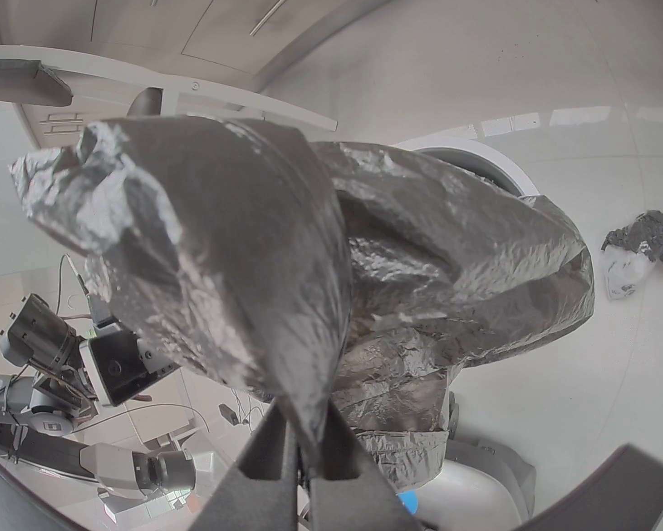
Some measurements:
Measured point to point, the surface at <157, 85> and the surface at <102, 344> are 14.2 in apart.
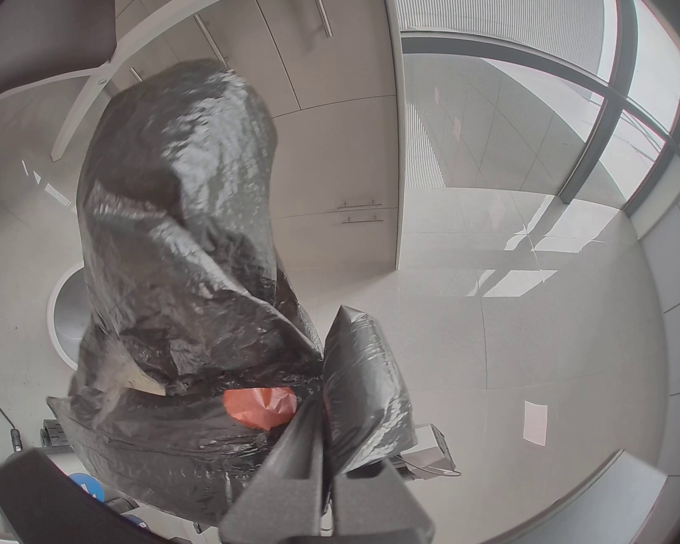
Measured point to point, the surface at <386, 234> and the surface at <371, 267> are 11.0 in apart.
